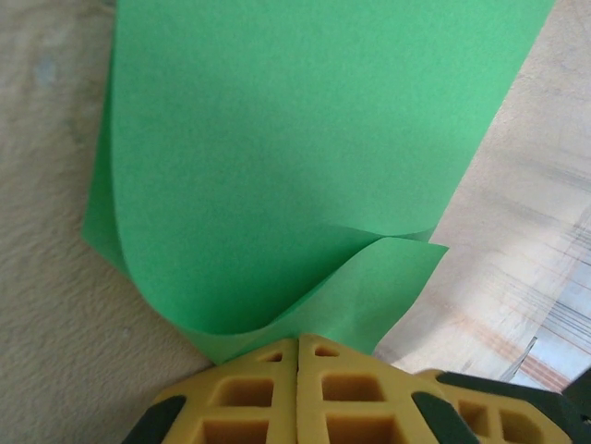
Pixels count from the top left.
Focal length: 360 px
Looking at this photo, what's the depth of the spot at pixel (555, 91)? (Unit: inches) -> 5.2
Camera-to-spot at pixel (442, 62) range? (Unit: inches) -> 3.1
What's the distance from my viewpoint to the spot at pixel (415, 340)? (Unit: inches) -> 6.3
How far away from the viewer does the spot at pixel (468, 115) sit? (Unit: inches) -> 3.8
